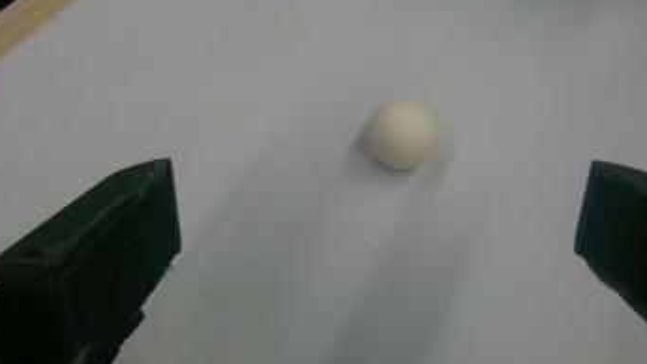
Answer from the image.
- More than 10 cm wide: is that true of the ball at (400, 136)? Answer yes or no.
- No.
